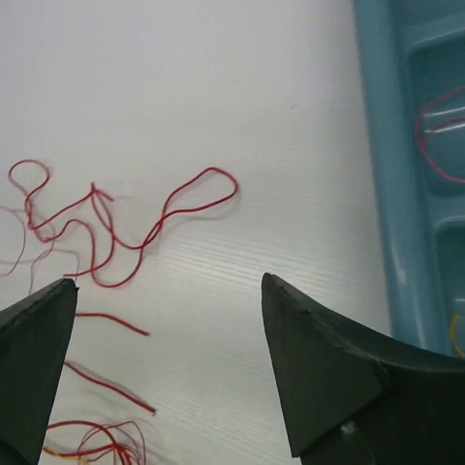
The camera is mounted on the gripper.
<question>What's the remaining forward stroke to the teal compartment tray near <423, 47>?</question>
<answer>6.6 in.</answer>
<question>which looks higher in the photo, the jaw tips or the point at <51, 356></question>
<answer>The jaw tips.</answer>
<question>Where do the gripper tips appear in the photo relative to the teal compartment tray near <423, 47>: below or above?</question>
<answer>Below.</answer>
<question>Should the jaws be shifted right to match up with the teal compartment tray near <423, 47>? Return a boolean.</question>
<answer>True</answer>
